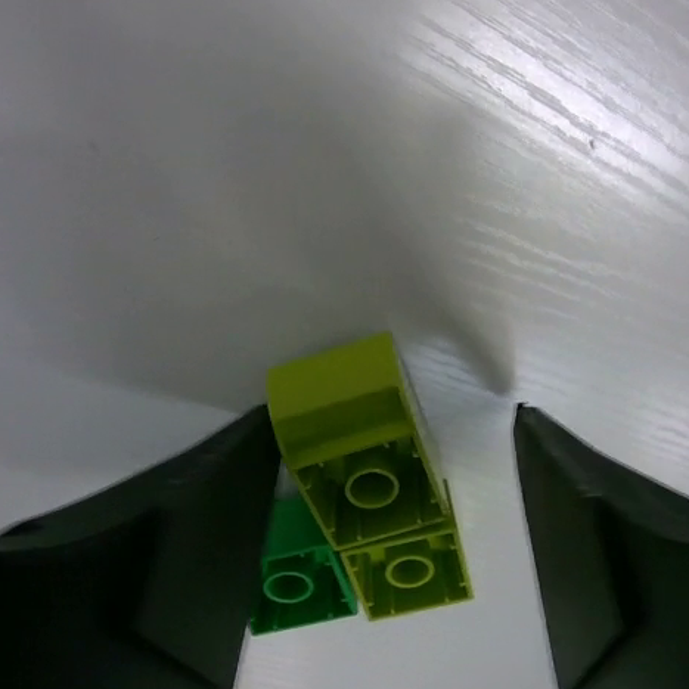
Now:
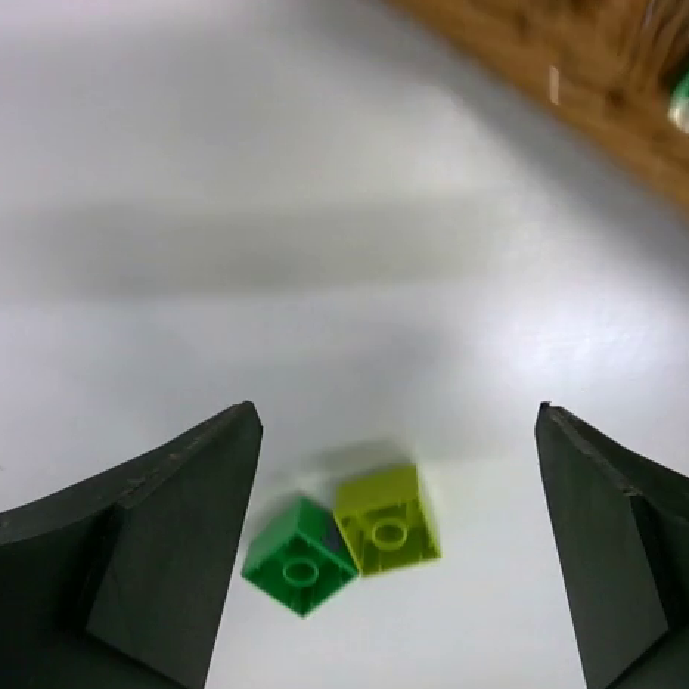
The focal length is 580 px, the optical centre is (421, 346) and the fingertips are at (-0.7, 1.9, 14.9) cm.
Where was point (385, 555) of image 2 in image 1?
[401, 593]
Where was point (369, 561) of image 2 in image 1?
[379, 600]
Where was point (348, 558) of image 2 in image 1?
[349, 583]
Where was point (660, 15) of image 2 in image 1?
out of view
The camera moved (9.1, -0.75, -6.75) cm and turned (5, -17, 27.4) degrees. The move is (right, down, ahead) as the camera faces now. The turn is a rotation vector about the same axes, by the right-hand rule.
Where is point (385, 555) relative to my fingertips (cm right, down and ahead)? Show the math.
In image 1: (401, 593)
Lens distortion: small
Without the rotation = (401, 593) rotated by (-5, 17, -27.4) degrees = (718, 609)
Shift in x = 718 - 385 = 333 px
Pixels from centre = 718 - 421 = 297 px
Depth = (focal length * move right - pixels from centre * move ahead) / shift = (580 * 9.1 - 297 * (-6.75)) / 333 = (5278 - (-2004.75)) / 333 = 7282.75 / 333 = 21.9 cm
Right of the camera = (x - centre x) * depth / focal length = (385 - 421) * 21.9 / 580 = -1.4 cm
Down from the camera = (y - centre y) * depth / focal length = (555 - 346) * 21.9 / 580 = 7.9 cm
Offset = (right, down, depth) - fingertips = (-1.4, 7.9, 21.9) - (-0.7, 1.9, 14.9) = (-0.7, 6.0, 7.0) cm
If I closed now, would that point be between the fingertips? no
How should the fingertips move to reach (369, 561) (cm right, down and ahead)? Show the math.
In image 1: (379, 600)
Lens distortion: small
Without the rotation = (379, 600) rotated by (-5, 17, -27.4) degrees = (698, 624)
Shift in x = 698 - 369 = 329 px
Pixels from centre = 698 - 421 = 277 px
Depth = (focal length * move right - pixels from centre * move ahead) / shift = (580 * 9.1 - 277 * (-6.75)) / 329 = (5278 - (-1869.75)) / 329 = 7147.75 / 329 = 21.7 cm
Right of the camera = (x - centre x) * depth / focal length = (369 - 421) * 21.7 / 580 = -1.9 cm
Down from the camera = (y - centre y) * depth / focal length = (561 - 346) * 21.7 / 580 = 8.0 cm
Offset = (right, down, depth) - fingertips = (-1.9, 8.0, 21.7) - (-0.7, 1.9, 14.9) = (-1.2, 6.1, 6.8) cm
If I closed now, would that point be between the fingertips? no
